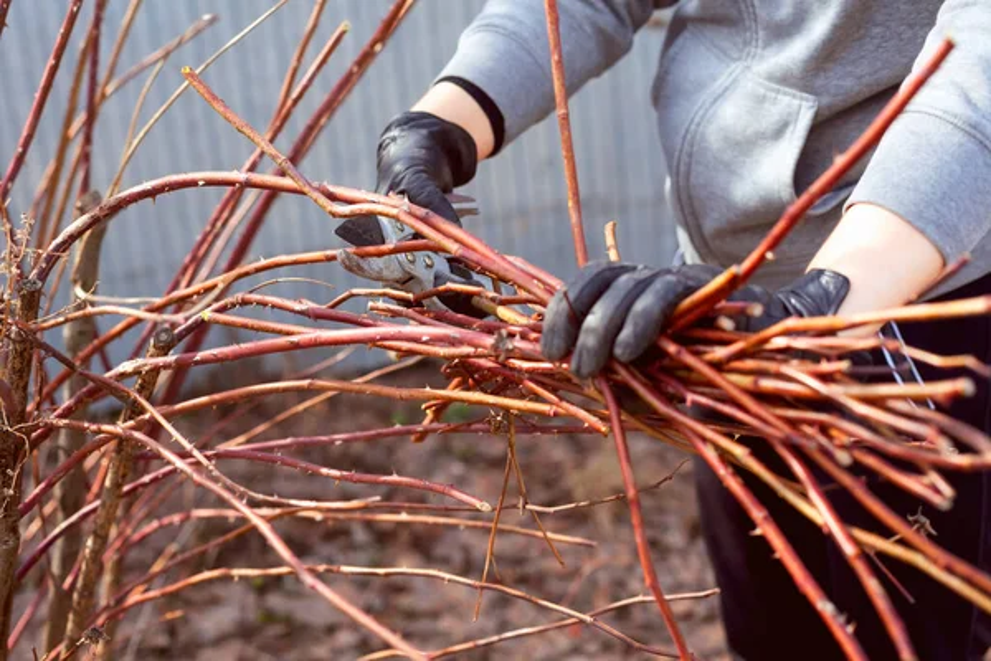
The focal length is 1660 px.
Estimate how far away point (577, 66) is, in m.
1.40
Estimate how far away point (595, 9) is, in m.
1.40
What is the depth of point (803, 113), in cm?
129.5
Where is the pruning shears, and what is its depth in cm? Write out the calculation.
Position in the image: (405, 263)
Edge pixels: (334, 232), (479, 283)
Size in the image = √((479 - 334)² + (283 - 232)²) = 154 px
True size ≈ 10.0 cm
Depth = focal length × true size / size in the image = 1660 × 10.0 / 154 = 107.8 cm
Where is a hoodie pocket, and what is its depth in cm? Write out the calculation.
Position in the image: (740, 164)
Edge pixels: (706, 258), (770, 83)
Size in the image = √((770 - 706)² + (258 - 83)²) = 186 px
True size ≈ 15.2 cm
Depth = focal length × true size / size in the image = 1660 × 15.2 / 186 = 135.7 cm
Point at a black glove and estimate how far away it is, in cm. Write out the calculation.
Position in the image: (649, 304)
Edge pixels: (544, 324), (848, 285)
Size in the image = √((848 - 544)² + (324 - 285)²) = 306 px
True size ≈ 16.4 cm
Depth = focal length × true size / size in the image = 1660 × 16.4 / 306 = 89.0 cm
